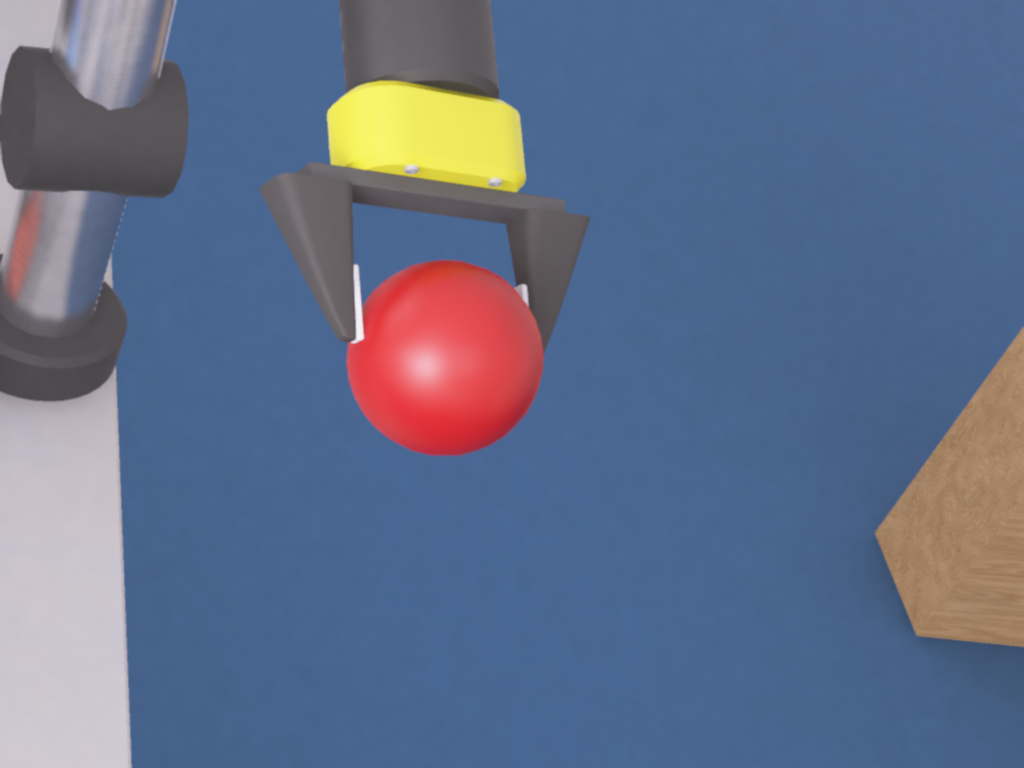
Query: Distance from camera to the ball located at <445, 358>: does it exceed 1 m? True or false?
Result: false
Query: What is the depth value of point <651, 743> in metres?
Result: around 2.08 m
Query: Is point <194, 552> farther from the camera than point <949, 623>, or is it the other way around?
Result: point <949, 623>
